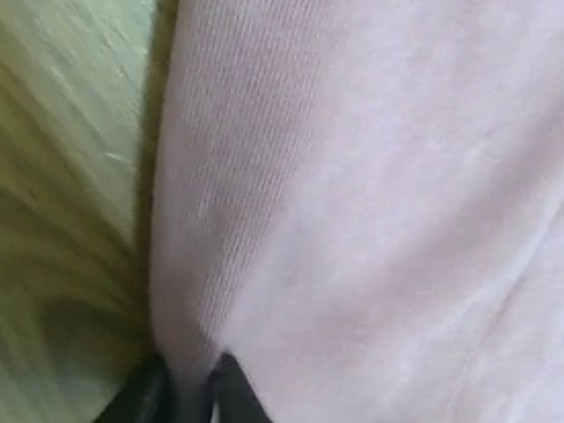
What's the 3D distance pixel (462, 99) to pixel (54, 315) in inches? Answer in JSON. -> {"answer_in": 3.2}
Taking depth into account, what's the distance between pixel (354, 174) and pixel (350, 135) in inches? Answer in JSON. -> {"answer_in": 0.3}
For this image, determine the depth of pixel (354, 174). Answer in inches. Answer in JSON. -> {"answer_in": 5.6}
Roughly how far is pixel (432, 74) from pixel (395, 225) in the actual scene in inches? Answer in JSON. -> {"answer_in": 1.1}
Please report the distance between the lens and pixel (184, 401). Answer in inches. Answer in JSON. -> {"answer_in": 5.9}
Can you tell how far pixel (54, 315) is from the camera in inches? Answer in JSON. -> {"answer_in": 5.2}
